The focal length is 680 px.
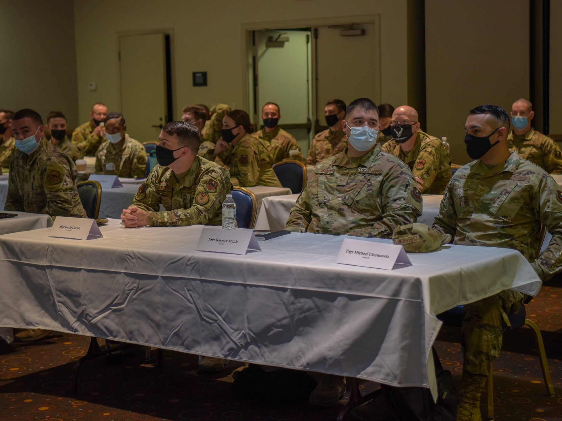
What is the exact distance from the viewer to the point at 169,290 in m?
2.63

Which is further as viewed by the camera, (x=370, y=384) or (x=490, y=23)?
(x=490, y=23)

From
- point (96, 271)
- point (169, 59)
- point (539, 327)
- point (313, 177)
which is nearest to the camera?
point (96, 271)

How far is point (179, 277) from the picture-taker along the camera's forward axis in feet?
8.55

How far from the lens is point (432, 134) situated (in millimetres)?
8622

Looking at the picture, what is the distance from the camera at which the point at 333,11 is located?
9.12 metres

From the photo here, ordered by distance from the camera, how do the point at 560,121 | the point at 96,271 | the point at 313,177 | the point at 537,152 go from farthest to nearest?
the point at 560,121
the point at 537,152
the point at 313,177
the point at 96,271

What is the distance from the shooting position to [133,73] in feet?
35.0

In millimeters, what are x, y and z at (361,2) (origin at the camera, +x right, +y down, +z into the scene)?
(1043, -2708, 8927)

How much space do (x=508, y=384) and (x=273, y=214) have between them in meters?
2.12

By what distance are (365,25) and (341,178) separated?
623 cm

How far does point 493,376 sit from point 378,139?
385 cm

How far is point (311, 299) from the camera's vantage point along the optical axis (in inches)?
90.4

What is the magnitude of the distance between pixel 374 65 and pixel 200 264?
6909mm

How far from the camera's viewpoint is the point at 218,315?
2.52 m

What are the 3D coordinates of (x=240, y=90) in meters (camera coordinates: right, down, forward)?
(-0.59, -1.75, 9.95)

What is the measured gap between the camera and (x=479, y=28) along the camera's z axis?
27.1ft

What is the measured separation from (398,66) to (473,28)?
1.01 meters

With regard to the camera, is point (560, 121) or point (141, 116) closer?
point (560, 121)

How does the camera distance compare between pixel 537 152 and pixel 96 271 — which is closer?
pixel 96 271

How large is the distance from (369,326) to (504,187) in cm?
104

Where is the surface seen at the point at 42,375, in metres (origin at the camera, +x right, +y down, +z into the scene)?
(-1.17, 0.81, 3.33)

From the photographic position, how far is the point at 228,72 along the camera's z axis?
9.99 meters
